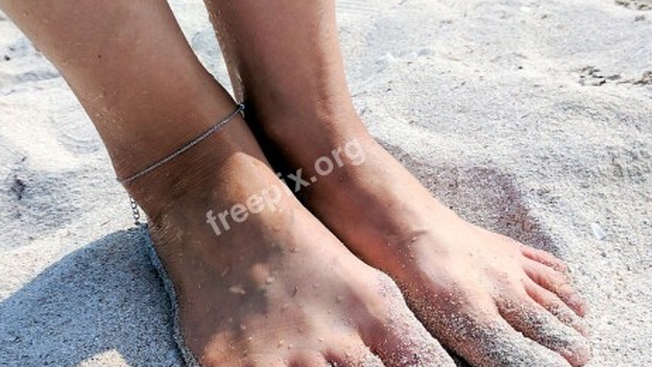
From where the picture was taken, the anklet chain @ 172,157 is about 54 centimetres away.
